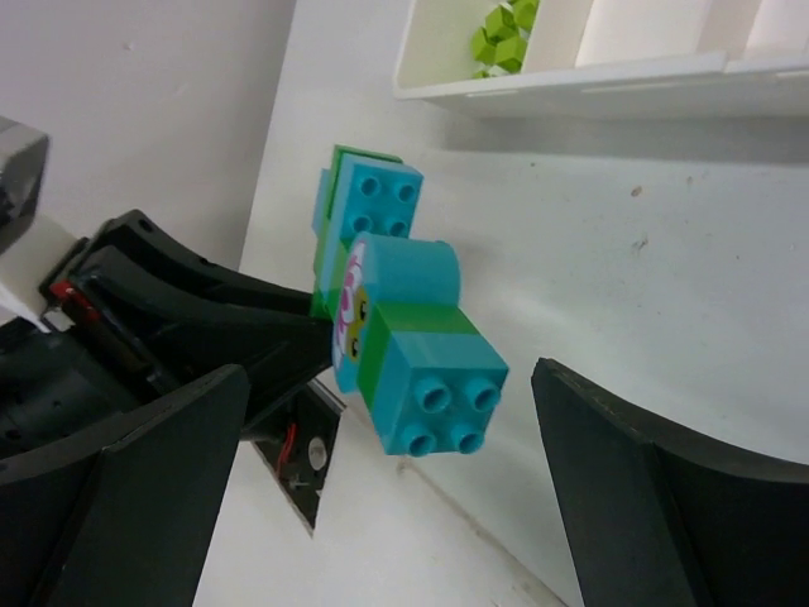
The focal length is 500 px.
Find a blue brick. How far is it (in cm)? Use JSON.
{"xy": [443, 380], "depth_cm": 13.7}
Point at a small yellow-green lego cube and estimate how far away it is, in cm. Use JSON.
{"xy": [482, 47], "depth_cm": 31.0}
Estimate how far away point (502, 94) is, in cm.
24.8
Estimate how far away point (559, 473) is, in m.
0.126
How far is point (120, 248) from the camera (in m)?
0.223
